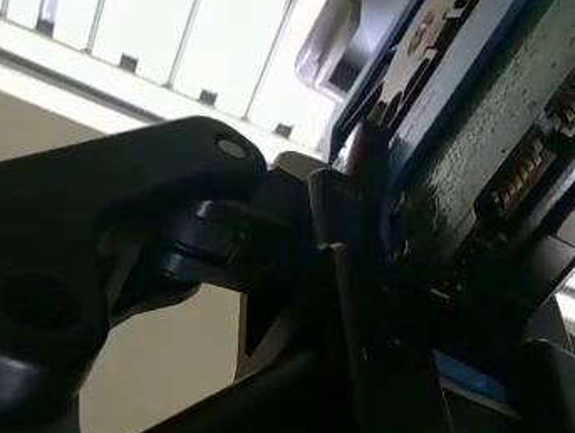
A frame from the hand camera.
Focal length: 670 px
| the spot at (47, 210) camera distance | 8.6cm |
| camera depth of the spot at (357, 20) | 29.9cm |
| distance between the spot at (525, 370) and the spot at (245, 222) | 4.9cm |
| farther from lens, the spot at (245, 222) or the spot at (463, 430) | the spot at (245, 222) |
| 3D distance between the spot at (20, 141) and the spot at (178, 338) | 48.8cm |
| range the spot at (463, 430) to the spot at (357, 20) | 24.2cm |
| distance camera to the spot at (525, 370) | 9.9cm |
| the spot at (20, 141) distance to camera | 132.4cm |
